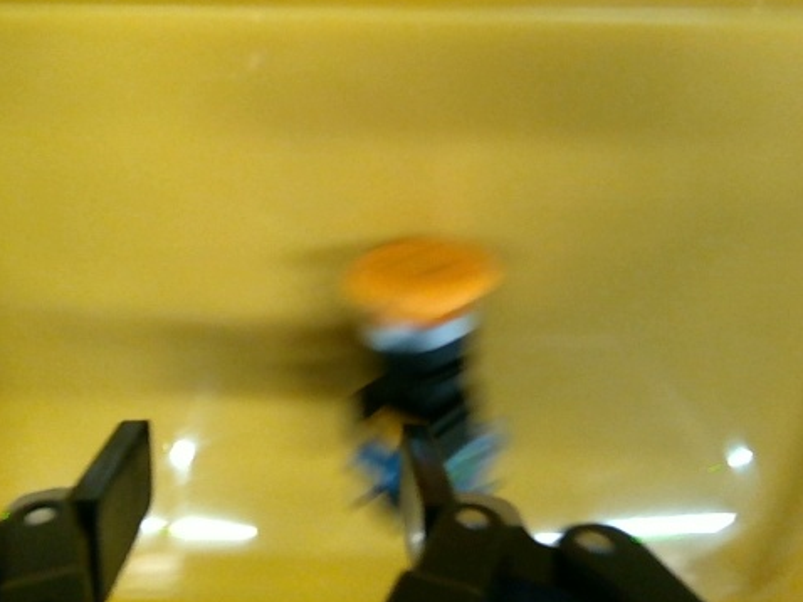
Q1. Is there an orange-capped button in this image?
A1. yes

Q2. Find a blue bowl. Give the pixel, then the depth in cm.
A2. blue bowl not found

